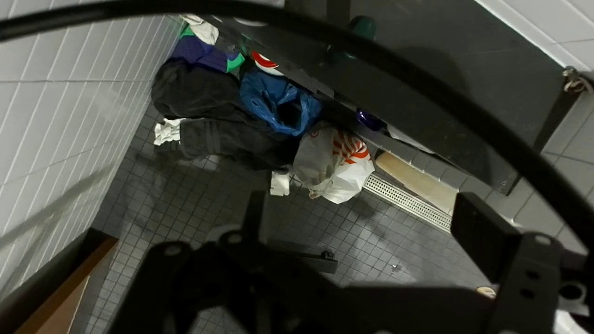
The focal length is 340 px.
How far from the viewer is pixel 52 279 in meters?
1.409

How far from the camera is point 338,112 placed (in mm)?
1454

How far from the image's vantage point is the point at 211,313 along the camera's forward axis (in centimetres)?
172.6

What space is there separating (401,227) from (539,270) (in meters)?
1.688

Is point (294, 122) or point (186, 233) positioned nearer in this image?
point (294, 122)

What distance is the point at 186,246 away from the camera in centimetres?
10.7

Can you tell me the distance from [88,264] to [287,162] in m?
0.893

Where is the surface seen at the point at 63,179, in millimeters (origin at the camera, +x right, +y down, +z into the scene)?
(-669, 35, 973)

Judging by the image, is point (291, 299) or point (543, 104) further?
point (543, 104)

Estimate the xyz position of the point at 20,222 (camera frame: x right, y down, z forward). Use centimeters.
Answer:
(-69.4, 14.0, 85.4)

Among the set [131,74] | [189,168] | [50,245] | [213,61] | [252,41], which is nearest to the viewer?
[252,41]

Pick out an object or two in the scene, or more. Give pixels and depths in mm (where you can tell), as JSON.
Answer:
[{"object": "blue bag", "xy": [264, 93], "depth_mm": 1186}, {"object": "tube", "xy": [363, 28]}, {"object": "plastic bag", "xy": [343, 181], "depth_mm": 1432}]

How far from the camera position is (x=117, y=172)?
1497 millimetres

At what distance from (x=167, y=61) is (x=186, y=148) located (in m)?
0.354

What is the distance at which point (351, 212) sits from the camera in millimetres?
1647

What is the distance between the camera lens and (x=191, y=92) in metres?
1.362

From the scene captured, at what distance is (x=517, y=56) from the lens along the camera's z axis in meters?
0.504

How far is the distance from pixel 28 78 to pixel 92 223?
114.1 centimetres
